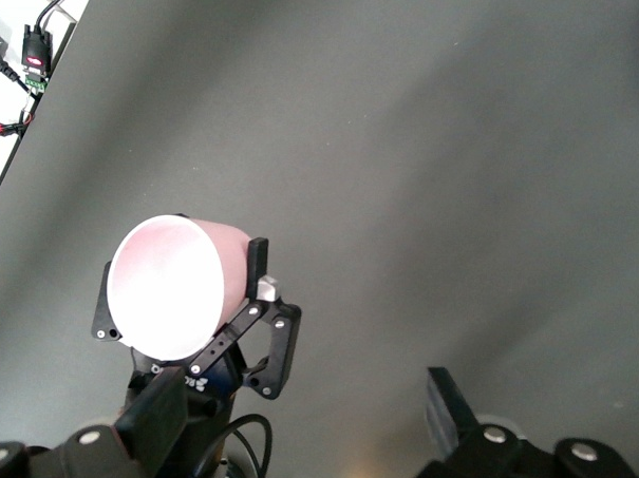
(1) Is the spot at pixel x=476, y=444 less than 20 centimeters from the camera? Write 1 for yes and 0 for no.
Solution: 1
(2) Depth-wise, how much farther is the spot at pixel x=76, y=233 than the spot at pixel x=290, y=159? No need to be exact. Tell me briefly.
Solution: 12 centimeters, approximately.
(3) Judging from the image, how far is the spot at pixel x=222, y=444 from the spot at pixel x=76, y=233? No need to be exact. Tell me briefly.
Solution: 57 centimeters or so.
